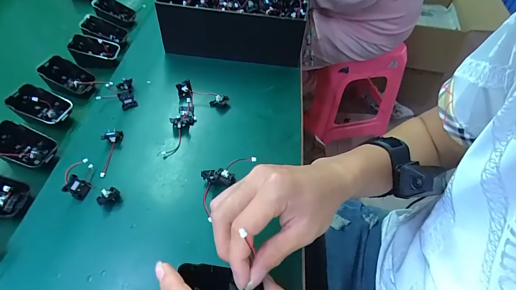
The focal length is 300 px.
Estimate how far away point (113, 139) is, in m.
0.360
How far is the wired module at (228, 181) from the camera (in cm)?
35.1
